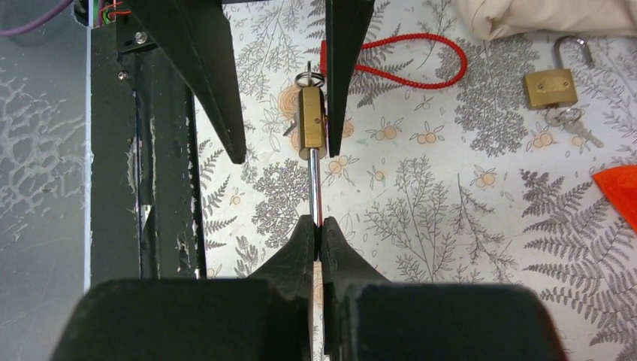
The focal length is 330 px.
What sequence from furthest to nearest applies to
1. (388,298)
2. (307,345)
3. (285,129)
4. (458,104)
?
1. (285,129)
2. (458,104)
3. (307,345)
4. (388,298)

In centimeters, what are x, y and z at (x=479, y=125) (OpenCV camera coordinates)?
(14.2, -5.2, 29.0)

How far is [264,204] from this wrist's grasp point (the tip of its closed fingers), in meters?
0.17

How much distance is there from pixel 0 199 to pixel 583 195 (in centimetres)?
59.5

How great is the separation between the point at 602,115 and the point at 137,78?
1.523ft

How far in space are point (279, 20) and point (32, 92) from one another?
0.32 meters

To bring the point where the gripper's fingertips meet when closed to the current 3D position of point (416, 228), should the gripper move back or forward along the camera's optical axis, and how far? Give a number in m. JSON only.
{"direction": "forward", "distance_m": 0.133}

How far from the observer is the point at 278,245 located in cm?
30.3

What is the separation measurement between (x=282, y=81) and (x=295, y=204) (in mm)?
130

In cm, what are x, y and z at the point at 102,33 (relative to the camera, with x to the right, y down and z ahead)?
(-26.9, -18.5, 39.4)

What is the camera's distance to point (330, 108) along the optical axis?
13.7cm

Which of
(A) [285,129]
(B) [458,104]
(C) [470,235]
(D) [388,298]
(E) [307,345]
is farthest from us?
(A) [285,129]

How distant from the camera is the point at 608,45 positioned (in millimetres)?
283

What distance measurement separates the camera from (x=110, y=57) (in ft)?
1.26

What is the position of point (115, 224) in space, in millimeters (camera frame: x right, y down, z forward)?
(-215, 42, 336)

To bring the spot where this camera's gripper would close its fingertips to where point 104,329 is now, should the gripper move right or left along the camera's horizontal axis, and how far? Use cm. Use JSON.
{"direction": "left", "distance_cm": 2.0}

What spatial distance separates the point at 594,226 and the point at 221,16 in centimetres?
30.6

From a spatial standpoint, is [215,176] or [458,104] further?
[215,176]

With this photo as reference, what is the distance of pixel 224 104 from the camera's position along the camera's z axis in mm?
137

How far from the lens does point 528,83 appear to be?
0.917ft

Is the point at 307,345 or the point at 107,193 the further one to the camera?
the point at 107,193

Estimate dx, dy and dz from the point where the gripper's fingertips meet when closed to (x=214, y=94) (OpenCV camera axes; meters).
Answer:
(-0.042, -0.054, -0.020)

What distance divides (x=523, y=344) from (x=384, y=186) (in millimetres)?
268

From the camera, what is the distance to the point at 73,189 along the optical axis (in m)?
0.35

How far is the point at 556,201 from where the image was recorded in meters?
0.27

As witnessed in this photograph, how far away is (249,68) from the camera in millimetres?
348

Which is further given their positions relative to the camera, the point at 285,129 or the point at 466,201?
the point at 285,129
